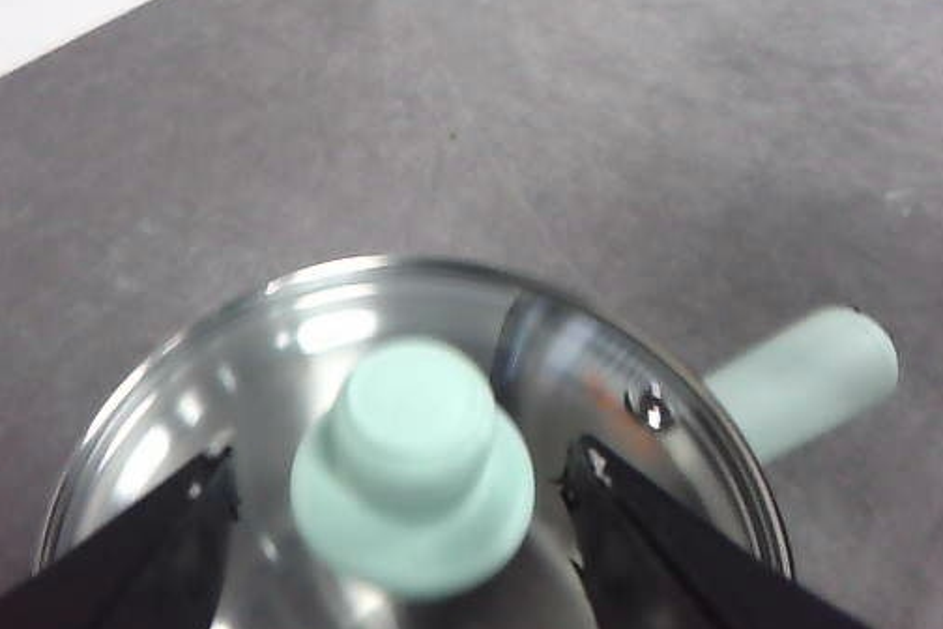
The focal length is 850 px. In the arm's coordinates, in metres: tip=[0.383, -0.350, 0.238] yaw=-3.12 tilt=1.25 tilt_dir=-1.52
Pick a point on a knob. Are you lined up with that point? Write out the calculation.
Knob: at (412, 463)
Going straight down, the gripper lands at: (416, 585)
Offset right in the image ≈ 0.001 m
Offset up in the image ≈ 0.011 m
Image right, in the arm's axes = (cos(yaw), sin(yaw)) = (cos(-3.12), sin(-3.12)) = (-1.000, -0.022)
Image up, in the arm's axes = (-sin(yaw), cos(yaw)) = (0.022, -1.000)
Move = offset right × image right + offset up × image up = 0.001 × (-1.000, -0.022) + 0.011 × (0.022, -1.000) = (-0.001, -0.011) m
Target = tip + move = (0.383, -0.350) + (-0.001, -0.011) = (0.382, -0.361) m
Length of the move = √((-0.001)² + (-0.011)²) = 0.011 m
Lined up (within 0.02 m)? 0.011 < 0.02, so yes
